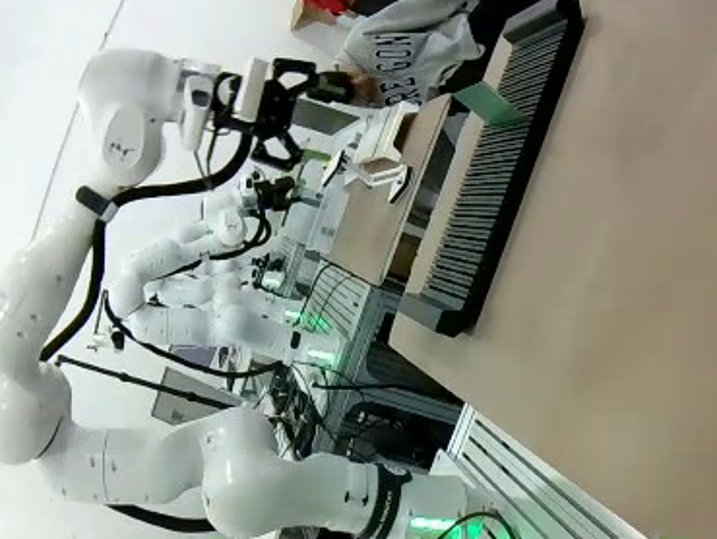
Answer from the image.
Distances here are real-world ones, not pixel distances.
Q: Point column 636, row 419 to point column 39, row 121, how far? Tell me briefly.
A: My estimate is 5310 millimeters.
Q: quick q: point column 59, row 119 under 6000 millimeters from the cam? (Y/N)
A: Y
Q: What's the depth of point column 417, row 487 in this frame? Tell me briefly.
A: Roughly 996 millimeters from the viewpoint.
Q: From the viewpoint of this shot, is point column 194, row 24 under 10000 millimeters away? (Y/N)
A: Y
